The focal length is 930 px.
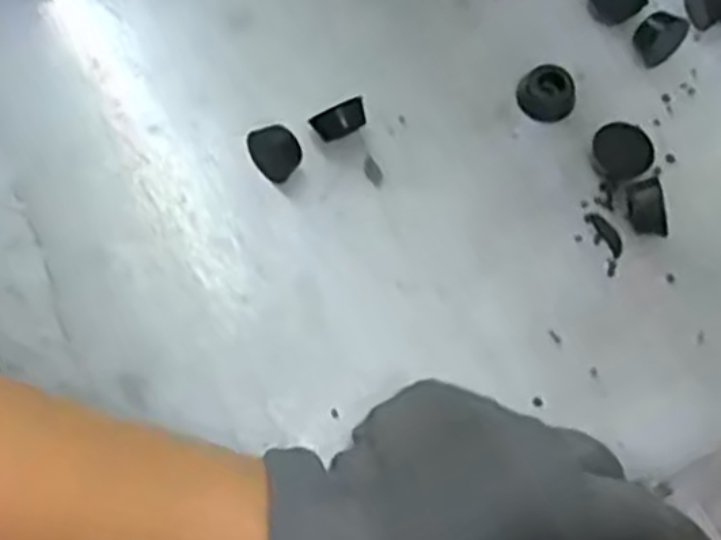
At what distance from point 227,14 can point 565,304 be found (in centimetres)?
19.2

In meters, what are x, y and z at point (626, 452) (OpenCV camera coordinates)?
(0.098, 0.067, 0.372)

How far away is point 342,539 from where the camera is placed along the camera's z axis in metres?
0.30

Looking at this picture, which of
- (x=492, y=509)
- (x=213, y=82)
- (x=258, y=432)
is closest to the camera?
(x=492, y=509)

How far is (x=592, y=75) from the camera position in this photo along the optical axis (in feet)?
1.36

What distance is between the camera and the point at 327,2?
419mm

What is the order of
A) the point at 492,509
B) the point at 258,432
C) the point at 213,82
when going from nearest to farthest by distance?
the point at 492,509 < the point at 258,432 < the point at 213,82

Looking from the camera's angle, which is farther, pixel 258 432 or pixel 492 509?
pixel 258 432

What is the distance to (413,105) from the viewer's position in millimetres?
409

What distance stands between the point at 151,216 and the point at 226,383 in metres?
0.08

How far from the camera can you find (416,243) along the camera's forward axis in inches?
15.59

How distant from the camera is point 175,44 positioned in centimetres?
40.8

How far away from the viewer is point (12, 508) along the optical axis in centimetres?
29.2

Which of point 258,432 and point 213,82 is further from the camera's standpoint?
point 213,82

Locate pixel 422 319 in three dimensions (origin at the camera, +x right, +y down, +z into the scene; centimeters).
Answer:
(2.4, 1.9, 38.7)

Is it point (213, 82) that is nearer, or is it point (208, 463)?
point (208, 463)

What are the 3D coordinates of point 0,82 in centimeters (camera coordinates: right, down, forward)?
(-16.2, -8.4, 40.1)

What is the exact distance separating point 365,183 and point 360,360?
0.07m

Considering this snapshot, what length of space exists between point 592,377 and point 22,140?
256mm

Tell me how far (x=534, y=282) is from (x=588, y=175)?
53mm

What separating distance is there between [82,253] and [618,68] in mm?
246

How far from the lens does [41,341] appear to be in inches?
14.55

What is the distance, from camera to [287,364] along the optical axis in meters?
0.38
